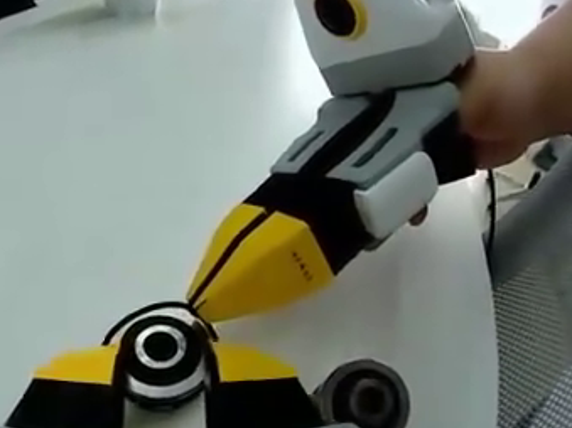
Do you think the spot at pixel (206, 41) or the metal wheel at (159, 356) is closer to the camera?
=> the metal wheel at (159, 356)
